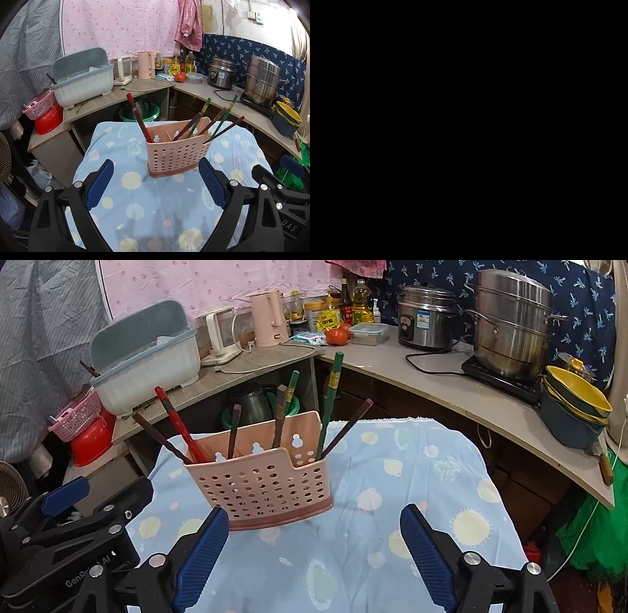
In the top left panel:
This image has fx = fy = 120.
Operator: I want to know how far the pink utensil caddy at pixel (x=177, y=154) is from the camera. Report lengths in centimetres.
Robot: around 28.3 cm
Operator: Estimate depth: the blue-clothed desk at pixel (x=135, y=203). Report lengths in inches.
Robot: around 10.5 in
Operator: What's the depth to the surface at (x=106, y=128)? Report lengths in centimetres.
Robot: around 49.6 cm
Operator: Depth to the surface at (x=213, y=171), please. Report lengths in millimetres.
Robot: around 88 mm
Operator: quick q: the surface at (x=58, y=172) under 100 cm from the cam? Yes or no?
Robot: yes
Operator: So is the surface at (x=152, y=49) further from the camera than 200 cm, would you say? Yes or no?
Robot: no
